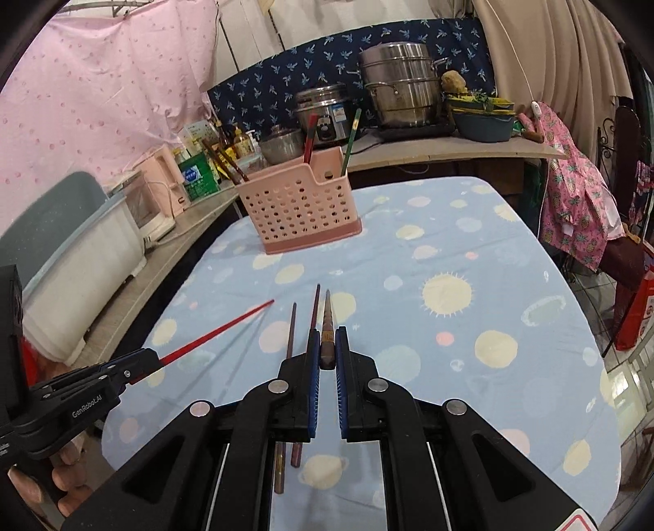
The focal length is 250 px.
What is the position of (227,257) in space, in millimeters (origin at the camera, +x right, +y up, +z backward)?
(-219, 37, -514)

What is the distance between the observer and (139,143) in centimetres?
67.1

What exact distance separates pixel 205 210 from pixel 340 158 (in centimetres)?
45.2

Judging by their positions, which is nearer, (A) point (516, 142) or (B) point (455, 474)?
(B) point (455, 474)

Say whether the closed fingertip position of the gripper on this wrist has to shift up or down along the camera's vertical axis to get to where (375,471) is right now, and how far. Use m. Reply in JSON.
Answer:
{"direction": "down", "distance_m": 0.124}

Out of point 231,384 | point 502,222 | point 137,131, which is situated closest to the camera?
point 231,384

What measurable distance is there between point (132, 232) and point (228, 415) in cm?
56.9

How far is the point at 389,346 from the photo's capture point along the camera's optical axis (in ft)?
0.82

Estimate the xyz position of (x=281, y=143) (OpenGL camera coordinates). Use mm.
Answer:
(-185, 507, -878)

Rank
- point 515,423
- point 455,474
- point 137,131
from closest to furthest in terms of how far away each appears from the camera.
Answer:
1. point 455,474
2. point 515,423
3. point 137,131

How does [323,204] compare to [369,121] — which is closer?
[323,204]

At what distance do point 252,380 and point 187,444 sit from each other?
0.788 feet

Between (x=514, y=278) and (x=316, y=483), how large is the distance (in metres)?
0.31

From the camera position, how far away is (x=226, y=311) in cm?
37.3

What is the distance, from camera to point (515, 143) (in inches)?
22.60

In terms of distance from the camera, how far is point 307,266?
39.9cm

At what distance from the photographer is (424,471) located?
3.8cm

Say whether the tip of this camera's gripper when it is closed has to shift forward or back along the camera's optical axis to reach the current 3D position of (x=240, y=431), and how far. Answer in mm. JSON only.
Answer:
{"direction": "back", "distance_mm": 78}

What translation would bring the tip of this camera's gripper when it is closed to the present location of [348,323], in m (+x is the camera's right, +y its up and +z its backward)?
(0.022, -0.020, -0.160)

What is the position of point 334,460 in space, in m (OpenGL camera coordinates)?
(0.005, -0.159, -0.175)

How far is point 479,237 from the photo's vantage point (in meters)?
0.33

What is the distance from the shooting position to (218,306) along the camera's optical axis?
1.272ft

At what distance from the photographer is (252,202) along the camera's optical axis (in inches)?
15.97

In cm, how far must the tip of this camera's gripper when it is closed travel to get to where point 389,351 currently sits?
13.8

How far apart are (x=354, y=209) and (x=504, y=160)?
0.62 meters

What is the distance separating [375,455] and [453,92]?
3.563 ft

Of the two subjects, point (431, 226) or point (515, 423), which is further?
point (431, 226)
